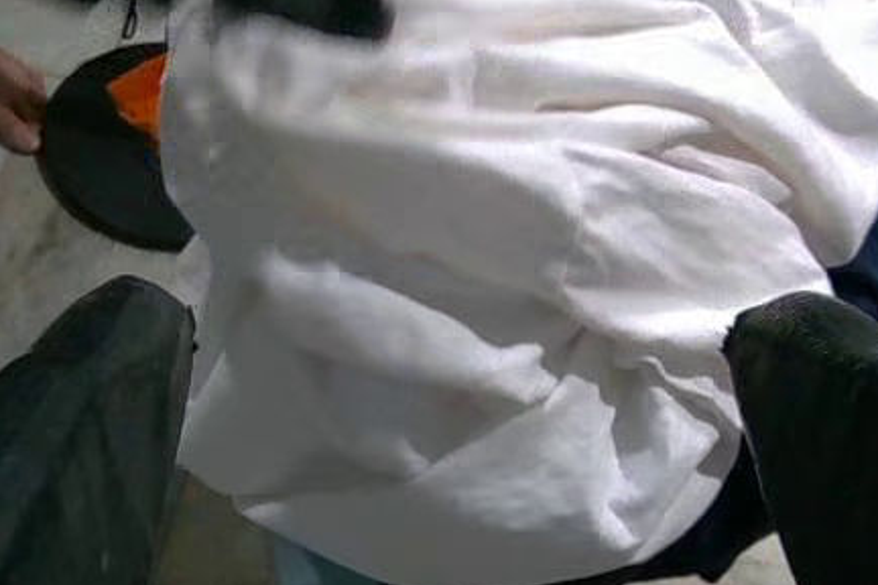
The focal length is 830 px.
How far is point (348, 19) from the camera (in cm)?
23.4
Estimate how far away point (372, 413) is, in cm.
24.9
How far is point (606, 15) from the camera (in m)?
0.275
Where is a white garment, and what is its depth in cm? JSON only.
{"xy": [492, 228], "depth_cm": 23.1}
